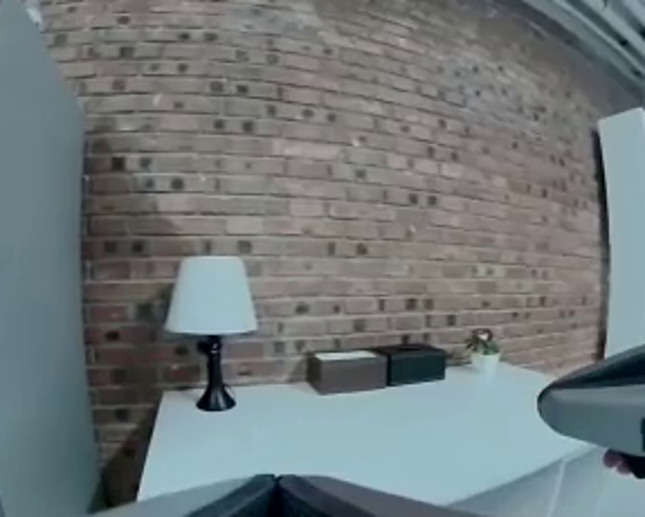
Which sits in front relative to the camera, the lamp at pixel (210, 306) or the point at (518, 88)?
The lamp at pixel (210, 306).
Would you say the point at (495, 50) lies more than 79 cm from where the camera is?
Yep.
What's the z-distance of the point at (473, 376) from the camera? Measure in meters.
~1.086 m.
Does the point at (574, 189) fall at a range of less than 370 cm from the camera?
Yep.
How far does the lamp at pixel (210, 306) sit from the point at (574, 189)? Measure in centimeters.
~181.4 cm.
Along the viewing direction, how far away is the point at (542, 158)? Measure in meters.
~1.487 m.
